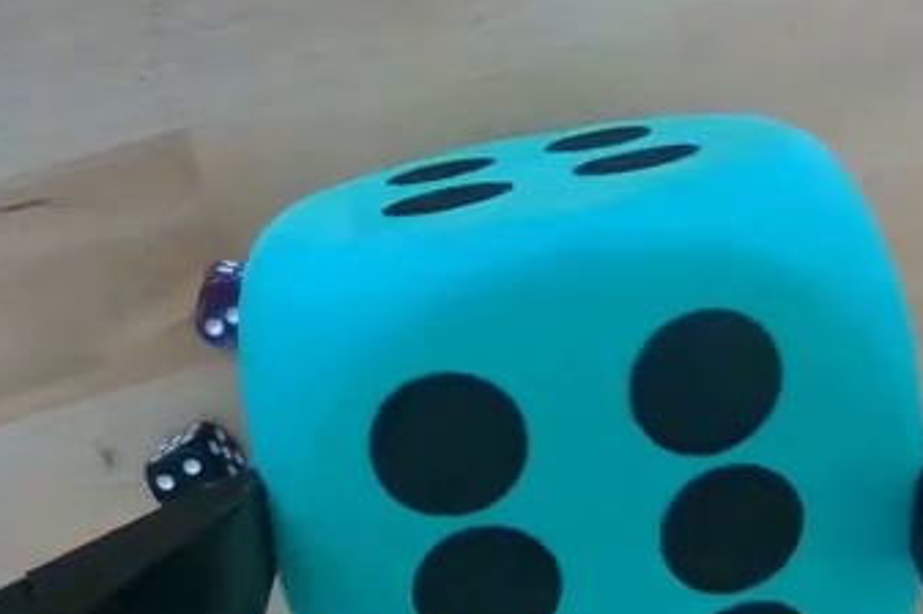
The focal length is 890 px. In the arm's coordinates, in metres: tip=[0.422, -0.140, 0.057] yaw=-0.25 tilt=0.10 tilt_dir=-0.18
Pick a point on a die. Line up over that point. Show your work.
Die: pixel (582, 374)
Going straight down, the gripper lands at: (601, 499)
Offset right in the image: about -0.002 m
Offset up in the image: about 0.017 m
Image right, in the arm's axes = (cos(yaw), sin(yaw)) = (cos(-0.25), sin(-0.25)) = (0.969, -0.247)
Image up, in the arm's axes = (-sin(yaw), cos(yaw)) = (0.247, 0.969)
Move = offset right * image right + offset up * image up = -0.002 * (0.969, -0.247) + 0.017 * (0.247, 0.969) = (0.002, 0.017) m
Target = tip + move = (0.422, -0.140) + (0.002, 0.017) = (0.424, -0.123) m
Distance to move = sqrt(0.002^2 + 0.017^2) = 0.017 m
Lined up already (within 0.02 m)? 0.017 < 0.02, so yes
